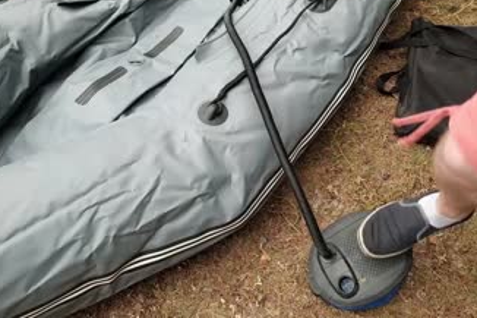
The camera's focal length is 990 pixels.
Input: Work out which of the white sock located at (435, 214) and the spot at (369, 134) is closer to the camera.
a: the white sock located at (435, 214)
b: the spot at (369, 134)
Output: a
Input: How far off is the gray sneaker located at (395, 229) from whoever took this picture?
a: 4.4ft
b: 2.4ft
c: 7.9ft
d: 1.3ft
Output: c
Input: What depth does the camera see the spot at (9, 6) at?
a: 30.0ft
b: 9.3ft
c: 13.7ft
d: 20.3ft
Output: b
